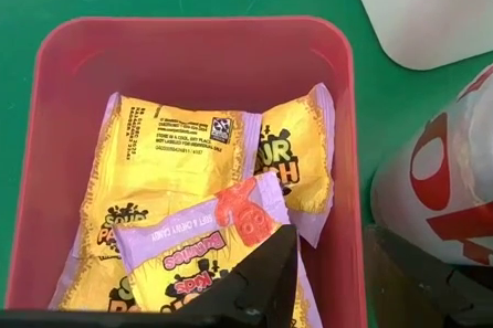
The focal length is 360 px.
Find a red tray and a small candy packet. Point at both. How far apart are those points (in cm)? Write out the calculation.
Red tray: pixel (243, 64), depth: about 16.6 cm
Small candy packet: pixel (295, 149), depth: about 16.5 cm
Gap across the image: about 4.6 cm
Depth gap = 16.6 - 16.5 = 0.1 cm
Distance = sqrt(gap across the image^2 + depth gap^2) = sqrt(4.6^2 + 0.1^2) = 4.6 cm
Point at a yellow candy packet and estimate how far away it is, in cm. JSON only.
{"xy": [175, 152], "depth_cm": 16.1}
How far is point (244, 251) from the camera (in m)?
0.15
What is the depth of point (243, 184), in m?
0.16
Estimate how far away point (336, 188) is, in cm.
15.7
